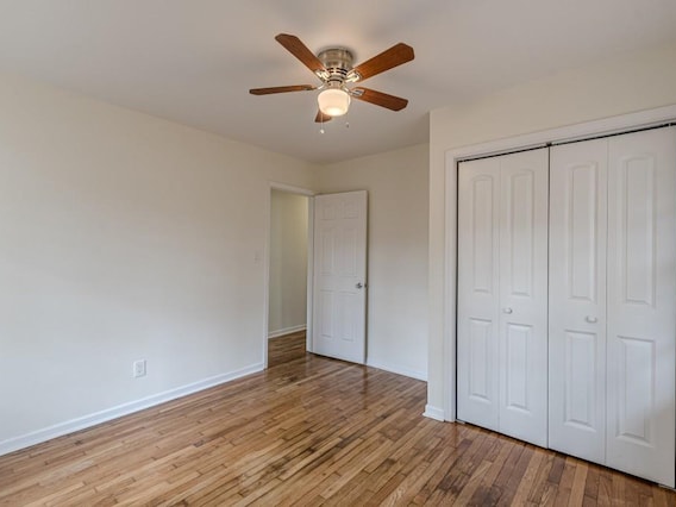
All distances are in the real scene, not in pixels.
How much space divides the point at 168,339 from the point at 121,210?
1.19 meters

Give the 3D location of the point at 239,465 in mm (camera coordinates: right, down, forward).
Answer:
(-611, 1320, 2209)

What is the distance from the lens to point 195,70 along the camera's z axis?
2.29m

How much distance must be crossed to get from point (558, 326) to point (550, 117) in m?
1.39

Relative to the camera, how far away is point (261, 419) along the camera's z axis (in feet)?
9.24

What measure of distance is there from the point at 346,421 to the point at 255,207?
2.36 meters

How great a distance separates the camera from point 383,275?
4084 millimetres

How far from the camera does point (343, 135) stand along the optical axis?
3.48 metres

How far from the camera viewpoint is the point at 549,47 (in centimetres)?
200

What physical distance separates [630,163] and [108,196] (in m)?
3.62

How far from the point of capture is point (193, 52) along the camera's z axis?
208 centimetres

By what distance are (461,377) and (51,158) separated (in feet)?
11.3

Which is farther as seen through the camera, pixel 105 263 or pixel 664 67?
pixel 105 263

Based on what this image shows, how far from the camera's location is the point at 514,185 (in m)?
2.54

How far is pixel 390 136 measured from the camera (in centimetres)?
350

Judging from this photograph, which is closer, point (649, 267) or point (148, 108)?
point (649, 267)

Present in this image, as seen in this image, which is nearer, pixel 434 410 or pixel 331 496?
pixel 331 496

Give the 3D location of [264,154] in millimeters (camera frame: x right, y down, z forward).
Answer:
(-828, -1122, 4014)

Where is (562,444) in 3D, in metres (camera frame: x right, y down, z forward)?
(1.48, 1.26, 2.34)

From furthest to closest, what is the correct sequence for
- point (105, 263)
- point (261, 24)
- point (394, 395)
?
point (394, 395), point (105, 263), point (261, 24)

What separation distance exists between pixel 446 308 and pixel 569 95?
1.67 meters

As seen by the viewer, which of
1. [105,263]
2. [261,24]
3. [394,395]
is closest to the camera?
[261,24]

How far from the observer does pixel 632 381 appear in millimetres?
2090
